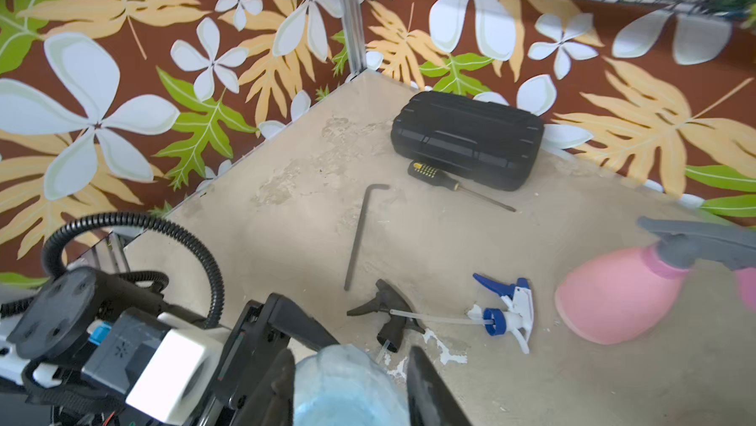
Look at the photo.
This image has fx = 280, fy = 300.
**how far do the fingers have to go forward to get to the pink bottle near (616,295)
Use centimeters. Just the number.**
16.5

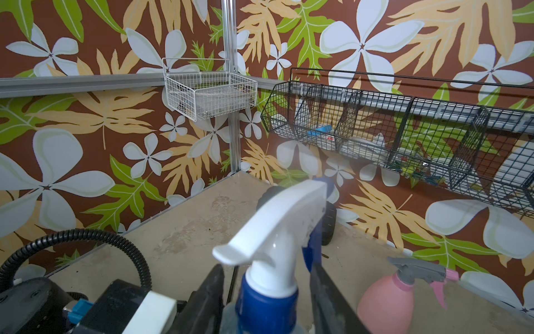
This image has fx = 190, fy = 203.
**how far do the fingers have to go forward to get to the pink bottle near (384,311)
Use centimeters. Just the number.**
14.1

